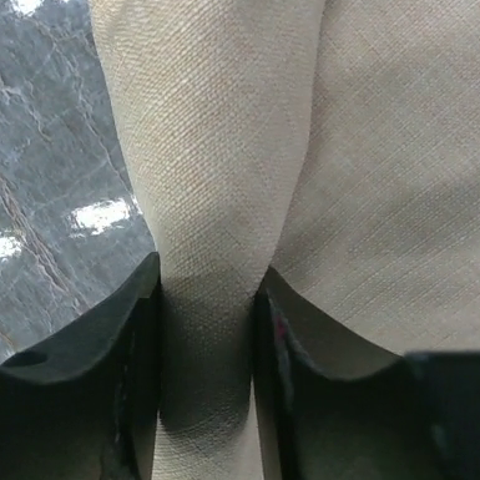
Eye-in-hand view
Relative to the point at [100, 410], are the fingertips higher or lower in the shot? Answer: Higher.
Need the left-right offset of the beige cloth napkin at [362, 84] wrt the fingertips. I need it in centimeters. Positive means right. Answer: 4.2
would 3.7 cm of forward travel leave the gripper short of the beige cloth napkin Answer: No.
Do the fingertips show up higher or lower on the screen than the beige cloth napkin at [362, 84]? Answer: Lower.
